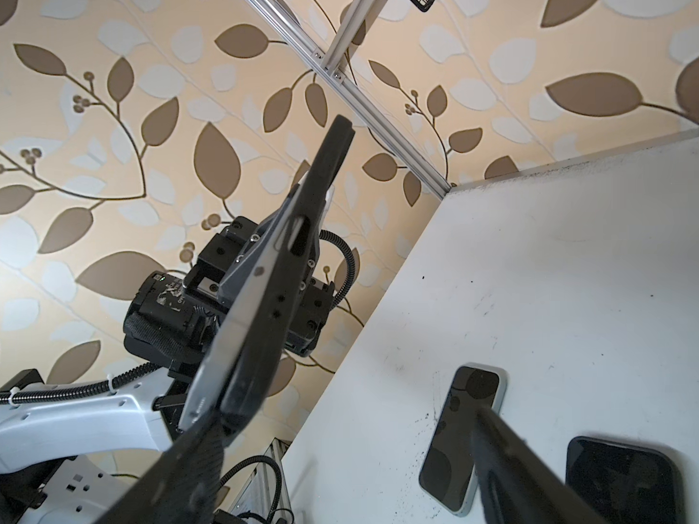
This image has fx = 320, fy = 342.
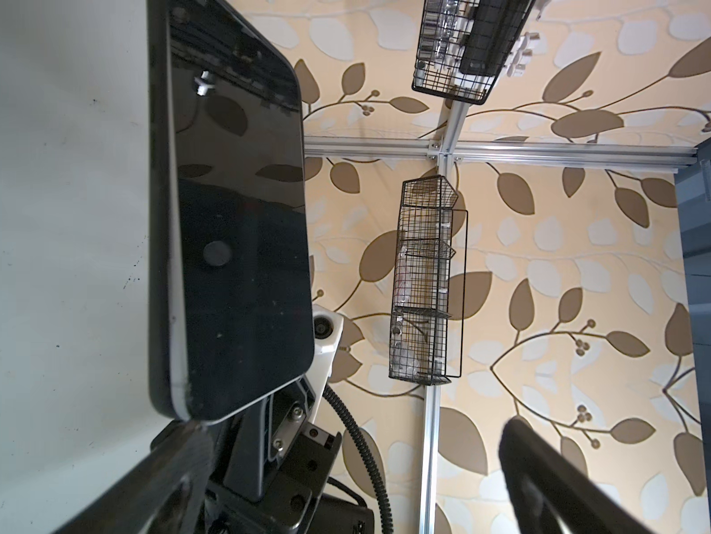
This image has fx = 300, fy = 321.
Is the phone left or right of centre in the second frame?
left
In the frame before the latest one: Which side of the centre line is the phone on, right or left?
right
